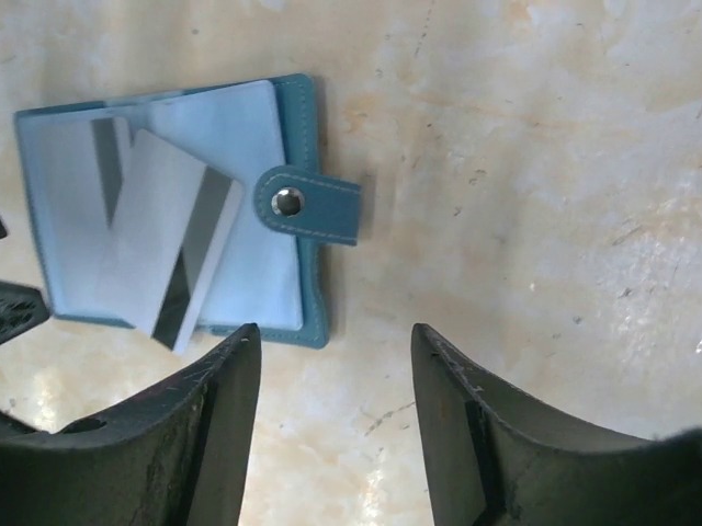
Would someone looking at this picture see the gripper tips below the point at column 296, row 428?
No.
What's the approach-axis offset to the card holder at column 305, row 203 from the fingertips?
~34 millimetres.
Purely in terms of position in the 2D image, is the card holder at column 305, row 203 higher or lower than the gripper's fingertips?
Higher.
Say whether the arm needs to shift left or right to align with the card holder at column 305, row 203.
Left.
